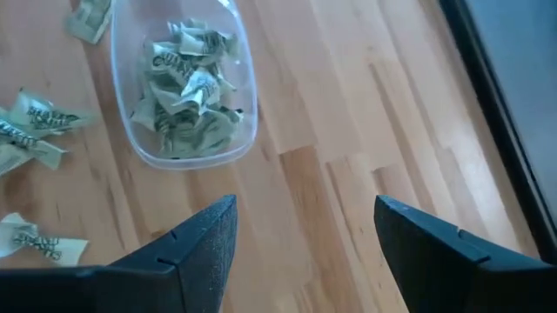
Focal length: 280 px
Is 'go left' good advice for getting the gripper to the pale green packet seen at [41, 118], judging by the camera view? Yes
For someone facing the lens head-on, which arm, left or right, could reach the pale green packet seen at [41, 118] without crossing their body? Right
